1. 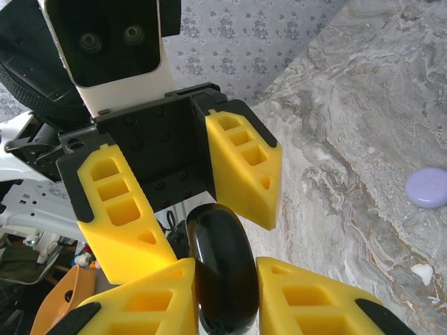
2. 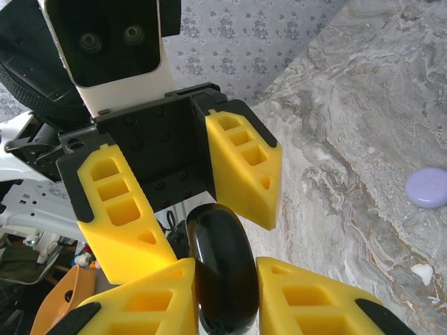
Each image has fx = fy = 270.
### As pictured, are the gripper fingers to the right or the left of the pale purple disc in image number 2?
Left.

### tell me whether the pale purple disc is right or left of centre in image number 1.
Right.

